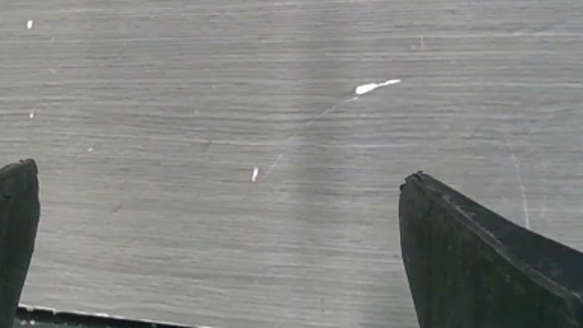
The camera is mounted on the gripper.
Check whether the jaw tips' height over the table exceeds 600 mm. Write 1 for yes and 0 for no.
0
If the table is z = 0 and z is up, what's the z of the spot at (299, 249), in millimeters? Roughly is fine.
0 mm
